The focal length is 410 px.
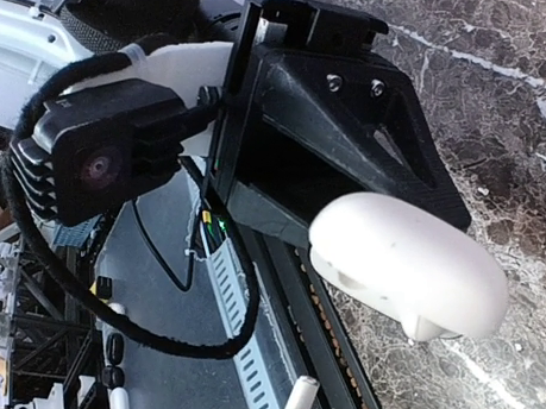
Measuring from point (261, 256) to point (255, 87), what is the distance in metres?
0.258

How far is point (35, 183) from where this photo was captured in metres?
0.100

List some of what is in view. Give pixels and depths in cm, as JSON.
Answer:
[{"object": "case", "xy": [408, 263], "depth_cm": 7.9}]

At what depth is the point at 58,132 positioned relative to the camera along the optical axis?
0.096 metres

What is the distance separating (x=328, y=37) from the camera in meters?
0.142

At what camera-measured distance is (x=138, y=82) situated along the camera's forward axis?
12.6 cm

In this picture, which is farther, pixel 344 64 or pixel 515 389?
pixel 515 389

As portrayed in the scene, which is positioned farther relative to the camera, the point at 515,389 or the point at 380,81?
the point at 515,389

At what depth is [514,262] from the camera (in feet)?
0.652

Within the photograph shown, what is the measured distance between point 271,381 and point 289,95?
0.872 ft

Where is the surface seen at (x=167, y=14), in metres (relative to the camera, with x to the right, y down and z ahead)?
(-0.051, -0.091, 0.178)

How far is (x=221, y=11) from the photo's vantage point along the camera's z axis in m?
0.202

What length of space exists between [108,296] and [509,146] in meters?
0.690

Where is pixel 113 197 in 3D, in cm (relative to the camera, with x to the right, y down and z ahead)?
(-5.0, -0.2, 12.2)

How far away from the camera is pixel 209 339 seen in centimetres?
40.8

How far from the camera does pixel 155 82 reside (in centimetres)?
13.8

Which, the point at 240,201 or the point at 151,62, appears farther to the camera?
the point at 240,201
